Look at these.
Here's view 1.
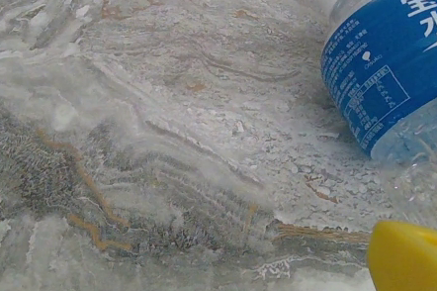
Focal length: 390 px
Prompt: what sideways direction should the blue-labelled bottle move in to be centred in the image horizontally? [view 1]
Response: left

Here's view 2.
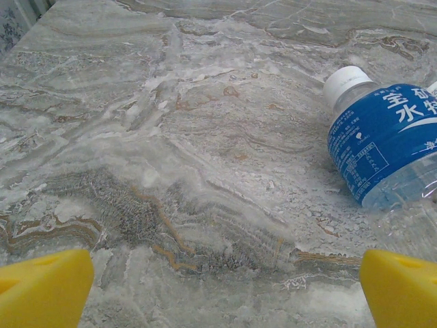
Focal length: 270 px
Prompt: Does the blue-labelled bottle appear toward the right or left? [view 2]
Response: right

